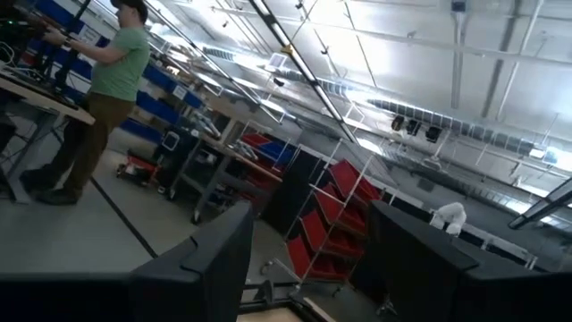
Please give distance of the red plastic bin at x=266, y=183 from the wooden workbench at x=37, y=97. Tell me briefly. It comes to 2781 millimetres.
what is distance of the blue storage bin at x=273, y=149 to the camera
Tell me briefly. Roughly 5338 millimetres from the viewpoint.
